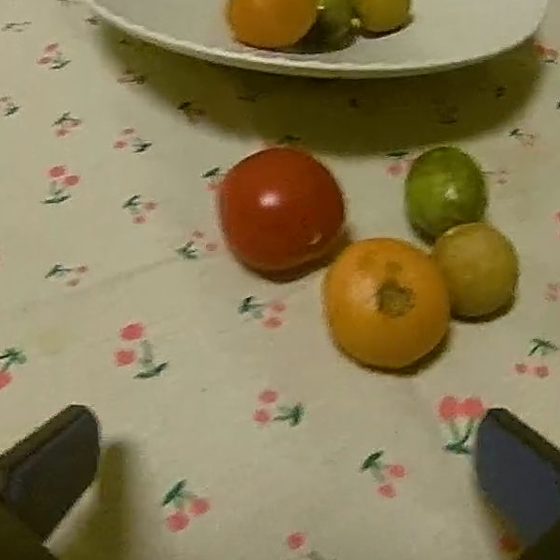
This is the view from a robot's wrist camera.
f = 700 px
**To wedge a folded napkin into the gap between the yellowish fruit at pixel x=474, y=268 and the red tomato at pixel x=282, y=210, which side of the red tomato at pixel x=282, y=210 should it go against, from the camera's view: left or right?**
right

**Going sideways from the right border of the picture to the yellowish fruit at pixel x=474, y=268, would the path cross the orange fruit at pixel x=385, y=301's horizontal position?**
no

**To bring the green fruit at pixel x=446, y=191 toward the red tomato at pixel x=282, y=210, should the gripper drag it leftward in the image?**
yes

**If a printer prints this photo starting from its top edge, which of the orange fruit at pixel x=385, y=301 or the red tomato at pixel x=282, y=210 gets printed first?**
the red tomato

